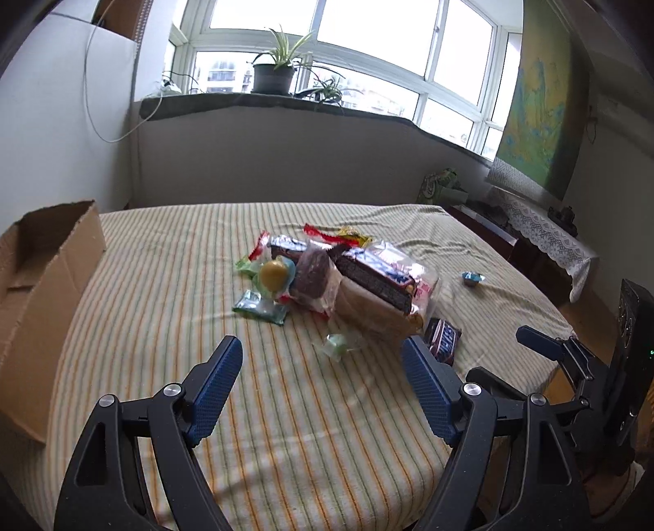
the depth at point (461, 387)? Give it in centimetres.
7.1cm.

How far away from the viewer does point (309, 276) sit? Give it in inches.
8.2in.

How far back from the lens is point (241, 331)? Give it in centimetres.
18.4cm.

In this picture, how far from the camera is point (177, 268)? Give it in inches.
8.9in.

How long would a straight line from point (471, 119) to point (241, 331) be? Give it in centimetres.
242.6cm.

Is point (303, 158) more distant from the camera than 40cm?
Yes.

